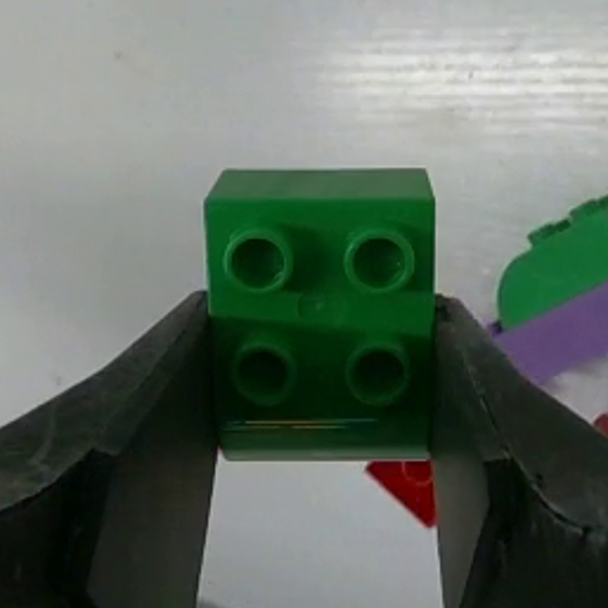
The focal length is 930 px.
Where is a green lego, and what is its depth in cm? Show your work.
Pixel: (322, 254)
Endpoints: (211, 314), (434, 314)
Span in the image = 434 - 211 = 223 px
Physical span ~ 3.1 cm
Depth = focal length * physical span / span in the image = 930 * 3.1 / 223 = 12.9 cm
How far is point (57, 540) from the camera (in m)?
0.068
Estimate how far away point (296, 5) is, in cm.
36.0
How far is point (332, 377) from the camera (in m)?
0.130
